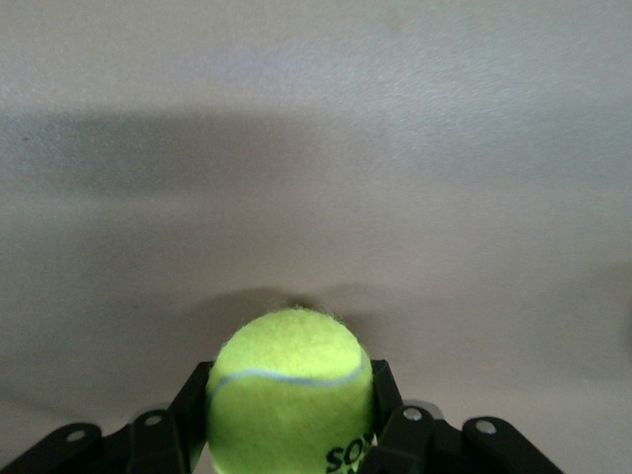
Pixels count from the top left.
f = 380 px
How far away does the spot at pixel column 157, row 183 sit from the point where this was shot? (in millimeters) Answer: ~150 millimeters
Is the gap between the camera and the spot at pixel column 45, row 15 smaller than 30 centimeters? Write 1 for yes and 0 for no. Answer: 1
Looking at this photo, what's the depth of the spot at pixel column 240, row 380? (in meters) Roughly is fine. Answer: ~0.12 meters
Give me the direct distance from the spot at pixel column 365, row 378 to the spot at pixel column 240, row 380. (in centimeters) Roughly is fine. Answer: ~4 centimeters
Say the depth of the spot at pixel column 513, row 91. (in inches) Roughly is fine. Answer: ~6 inches
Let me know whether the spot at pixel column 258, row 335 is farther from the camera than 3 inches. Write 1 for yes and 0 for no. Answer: 1
